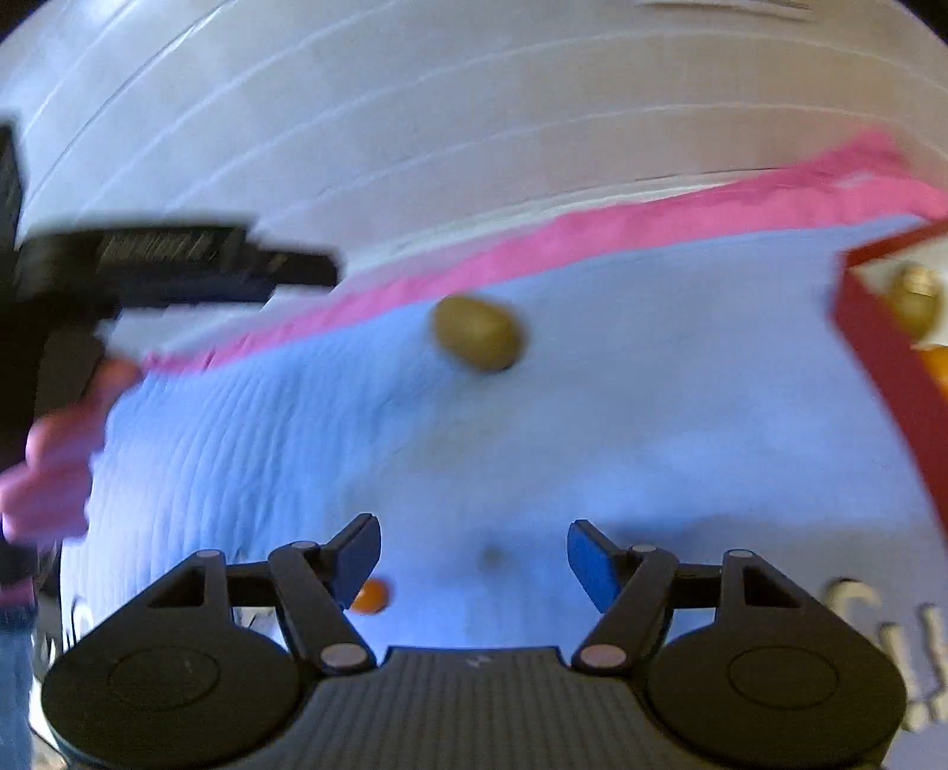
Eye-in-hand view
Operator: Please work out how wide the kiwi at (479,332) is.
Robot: 6.5 cm
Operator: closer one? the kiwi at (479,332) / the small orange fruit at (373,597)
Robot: The small orange fruit, it seems.
